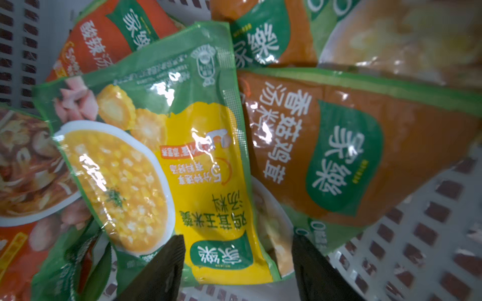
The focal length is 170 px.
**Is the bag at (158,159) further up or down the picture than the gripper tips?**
In the picture, the bag at (158,159) appears further up.

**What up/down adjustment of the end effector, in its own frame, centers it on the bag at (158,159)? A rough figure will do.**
It's 4 centimetres up in the gripper's frame.

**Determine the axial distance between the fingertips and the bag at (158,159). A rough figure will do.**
2 centimetres from the fingertips.

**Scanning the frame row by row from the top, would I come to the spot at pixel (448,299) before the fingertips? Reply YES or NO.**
NO.

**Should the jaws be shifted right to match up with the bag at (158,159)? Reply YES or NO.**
NO

